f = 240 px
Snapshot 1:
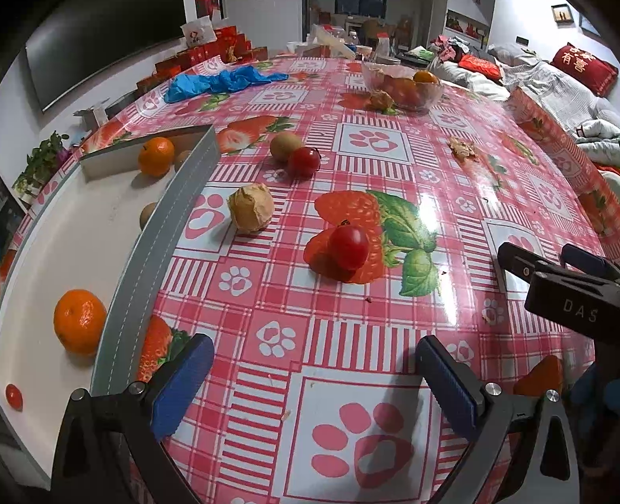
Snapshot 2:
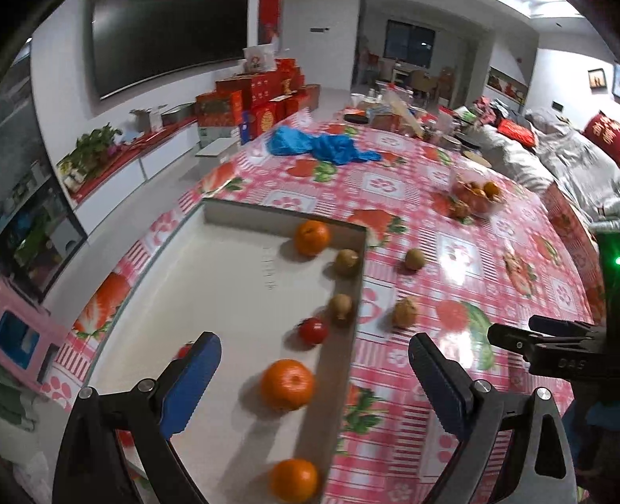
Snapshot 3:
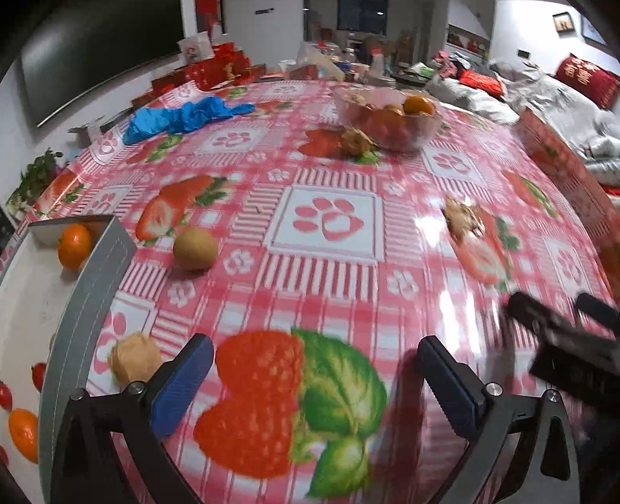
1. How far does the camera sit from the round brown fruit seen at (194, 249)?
Roughly 127 mm from the viewpoint.
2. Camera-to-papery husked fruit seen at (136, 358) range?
Roughly 83 mm from the viewpoint.
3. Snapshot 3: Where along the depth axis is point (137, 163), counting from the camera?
250 mm from the camera.
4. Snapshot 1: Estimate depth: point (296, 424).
I'd say 90 mm.
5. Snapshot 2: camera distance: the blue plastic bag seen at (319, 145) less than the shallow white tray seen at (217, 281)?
No
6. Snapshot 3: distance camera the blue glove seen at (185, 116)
Approximately 301 mm.
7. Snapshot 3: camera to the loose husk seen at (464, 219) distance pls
It's 161 mm away.
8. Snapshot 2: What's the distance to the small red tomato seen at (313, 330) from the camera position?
It's about 191 mm away.
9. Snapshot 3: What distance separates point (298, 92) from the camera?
Depth: 394 mm.
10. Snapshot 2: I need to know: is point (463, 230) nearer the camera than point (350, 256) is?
No
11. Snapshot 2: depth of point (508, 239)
I'd say 330 mm.
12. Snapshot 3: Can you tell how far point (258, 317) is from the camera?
Roughly 122 mm.
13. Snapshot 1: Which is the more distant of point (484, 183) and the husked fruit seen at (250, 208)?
Point (484, 183), by depth.
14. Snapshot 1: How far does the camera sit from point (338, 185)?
178 mm.
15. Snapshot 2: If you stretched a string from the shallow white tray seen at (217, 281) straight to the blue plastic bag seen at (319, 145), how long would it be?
Estimated: 353 mm.
